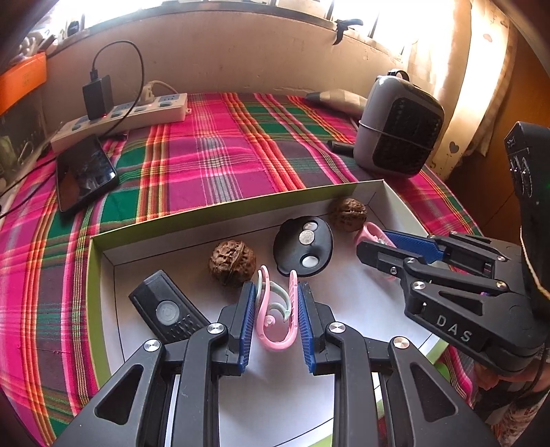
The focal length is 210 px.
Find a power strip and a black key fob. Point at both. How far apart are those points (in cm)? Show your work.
Power strip: at (131, 117), depth ~ 22.1 cm
Black key fob: at (304, 246), depth ~ 13.9 cm
Difference in the image plane ~ 29.0 cm
Depth difference = 22.1 - 13.9 = 8.2 cm
Straight-line distance = sqrt(difference in the image plane**2 + depth difference**2) = sqrt(29.0**2 + 8.2**2) = 30.1 cm
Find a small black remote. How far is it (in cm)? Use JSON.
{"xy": [167, 311], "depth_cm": 9.3}
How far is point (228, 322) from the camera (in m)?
0.08
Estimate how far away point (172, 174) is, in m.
0.19
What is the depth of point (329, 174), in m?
0.23
